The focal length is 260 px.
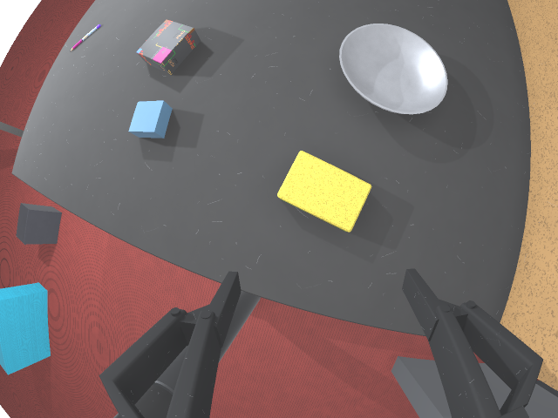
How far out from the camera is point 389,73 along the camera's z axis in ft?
1.096

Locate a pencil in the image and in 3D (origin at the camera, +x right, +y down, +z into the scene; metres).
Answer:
(85, 37), at (-0.509, -0.434, 0.419)

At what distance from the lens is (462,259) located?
0.306m

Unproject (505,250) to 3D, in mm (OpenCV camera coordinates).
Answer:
(367, 69, 297)

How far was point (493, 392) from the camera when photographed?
606 mm

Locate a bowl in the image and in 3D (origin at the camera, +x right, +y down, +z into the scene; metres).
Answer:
(393, 69), at (0.177, -0.224, 0.334)

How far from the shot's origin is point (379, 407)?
3.211ft

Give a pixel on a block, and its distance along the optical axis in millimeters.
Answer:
(151,119), 339 millimeters

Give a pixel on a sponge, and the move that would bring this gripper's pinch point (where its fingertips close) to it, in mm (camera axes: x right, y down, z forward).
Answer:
(324, 191), offset (32, -63, 174)

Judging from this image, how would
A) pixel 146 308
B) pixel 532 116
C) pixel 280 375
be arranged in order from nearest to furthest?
pixel 532 116 → pixel 280 375 → pixel 146 308

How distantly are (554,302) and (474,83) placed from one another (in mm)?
389

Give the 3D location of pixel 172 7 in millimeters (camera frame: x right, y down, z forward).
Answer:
(-241, -429, 397)

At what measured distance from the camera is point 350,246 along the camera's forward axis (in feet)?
1.070

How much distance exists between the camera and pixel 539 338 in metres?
0.189

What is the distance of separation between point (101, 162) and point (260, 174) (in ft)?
0.979

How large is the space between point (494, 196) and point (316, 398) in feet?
3.988

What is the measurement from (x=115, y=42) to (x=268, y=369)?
1346 mm

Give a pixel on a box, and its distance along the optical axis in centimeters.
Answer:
(169,46), 33.9 centimeters

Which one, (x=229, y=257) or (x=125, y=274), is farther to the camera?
(x=125, y=274)

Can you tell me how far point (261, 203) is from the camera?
343mm

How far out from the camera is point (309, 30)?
1.174 ft

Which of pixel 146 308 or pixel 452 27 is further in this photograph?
pixel 146 308
